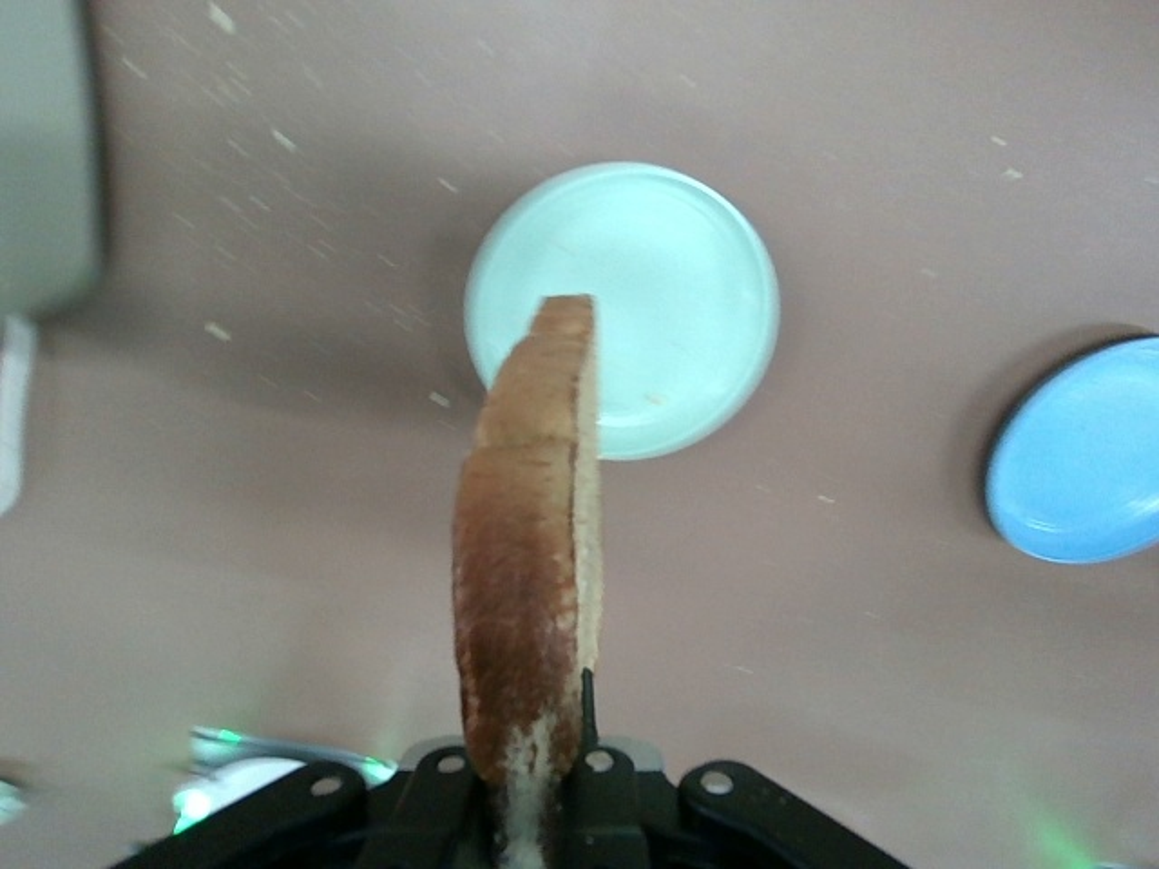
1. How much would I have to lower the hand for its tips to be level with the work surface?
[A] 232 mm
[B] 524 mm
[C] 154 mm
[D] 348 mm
D
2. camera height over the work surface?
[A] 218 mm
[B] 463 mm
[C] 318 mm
B
